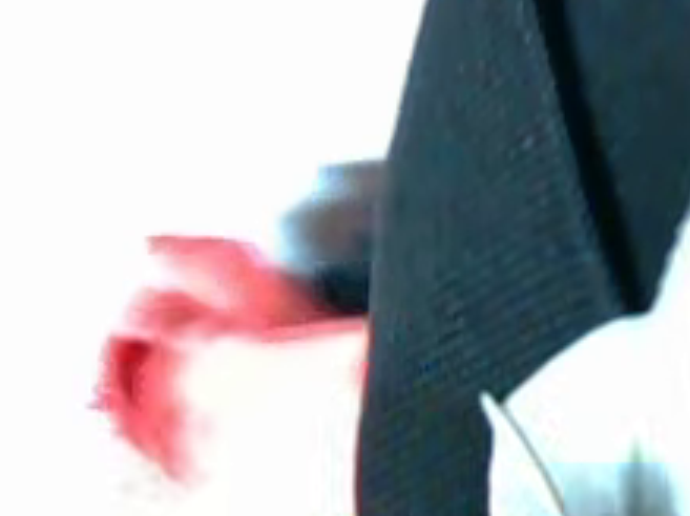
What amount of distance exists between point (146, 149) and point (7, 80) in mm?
58

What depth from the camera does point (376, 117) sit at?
43.9 cm

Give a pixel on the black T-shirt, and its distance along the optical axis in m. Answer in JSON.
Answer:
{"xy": [565, 180], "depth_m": 0.095}

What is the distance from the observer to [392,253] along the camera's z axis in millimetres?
118

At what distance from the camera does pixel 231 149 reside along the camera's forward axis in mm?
446

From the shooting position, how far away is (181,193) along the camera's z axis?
46.6 cm

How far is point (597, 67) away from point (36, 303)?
458mm

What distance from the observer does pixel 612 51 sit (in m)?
0.096

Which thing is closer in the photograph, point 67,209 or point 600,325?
point 600,325

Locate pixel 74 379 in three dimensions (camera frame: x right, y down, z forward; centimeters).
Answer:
(-13.8, 6.4, 58.0)

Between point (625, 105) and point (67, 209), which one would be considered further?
point (67, 209)

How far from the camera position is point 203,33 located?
0.394 metres

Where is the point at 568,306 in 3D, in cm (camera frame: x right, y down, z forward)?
(2.1, 0.5, 9.4)

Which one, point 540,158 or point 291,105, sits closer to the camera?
point 540,158

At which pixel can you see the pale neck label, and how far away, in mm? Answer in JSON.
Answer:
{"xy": [666, 508], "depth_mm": 80}

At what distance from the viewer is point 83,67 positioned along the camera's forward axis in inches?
15.94

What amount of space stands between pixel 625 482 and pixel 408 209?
0.140 ft

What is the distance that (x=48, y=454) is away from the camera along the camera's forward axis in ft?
2.122
